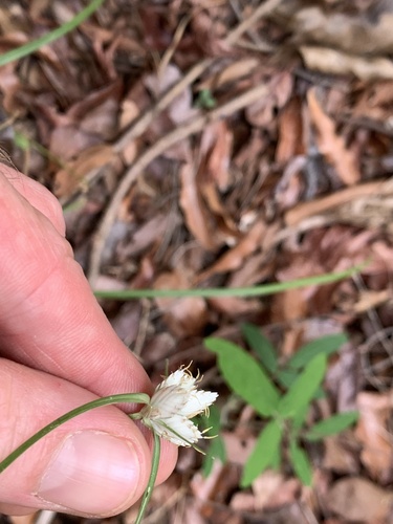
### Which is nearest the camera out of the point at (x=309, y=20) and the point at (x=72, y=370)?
point at (x=72, y=370)

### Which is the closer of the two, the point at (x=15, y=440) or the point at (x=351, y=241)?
point at (x=15, y=440)

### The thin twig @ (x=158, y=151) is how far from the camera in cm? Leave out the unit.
44.4

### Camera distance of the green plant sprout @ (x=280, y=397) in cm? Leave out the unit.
42.6

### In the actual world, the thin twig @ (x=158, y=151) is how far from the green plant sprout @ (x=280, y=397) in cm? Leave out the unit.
13.2

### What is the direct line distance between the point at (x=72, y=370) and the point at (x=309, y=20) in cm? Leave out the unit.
22.8

